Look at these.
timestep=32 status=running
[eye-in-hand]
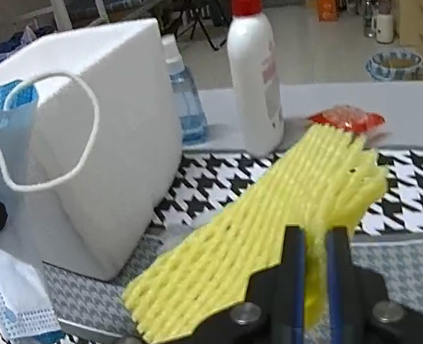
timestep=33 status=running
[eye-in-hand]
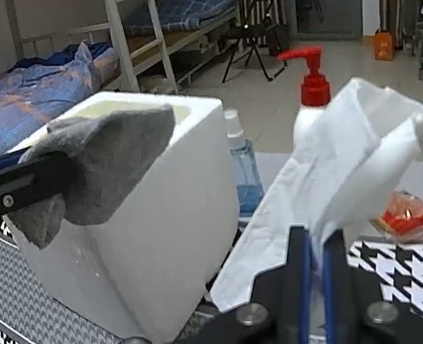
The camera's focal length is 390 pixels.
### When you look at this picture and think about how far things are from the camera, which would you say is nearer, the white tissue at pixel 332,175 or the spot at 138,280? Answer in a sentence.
Pretty sure it's the white tissue at pixel 332,175.

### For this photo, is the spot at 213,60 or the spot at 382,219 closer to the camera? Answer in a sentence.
The spot at 382,219 is the nearer one.

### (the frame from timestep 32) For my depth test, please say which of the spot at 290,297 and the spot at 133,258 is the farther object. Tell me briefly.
The spot at 133,258.

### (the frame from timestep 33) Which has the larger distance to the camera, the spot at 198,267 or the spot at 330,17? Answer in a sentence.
It's the spot at 330,17.

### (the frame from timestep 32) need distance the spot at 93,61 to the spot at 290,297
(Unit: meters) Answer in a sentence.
I get 0.240 meters.

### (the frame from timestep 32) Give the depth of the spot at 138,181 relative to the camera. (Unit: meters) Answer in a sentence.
It's 0.338 meters away.

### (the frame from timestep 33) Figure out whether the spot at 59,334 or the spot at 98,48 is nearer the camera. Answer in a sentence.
Pretty sure it's the spot at 59,334.

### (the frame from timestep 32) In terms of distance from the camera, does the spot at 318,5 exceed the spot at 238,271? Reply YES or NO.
YES

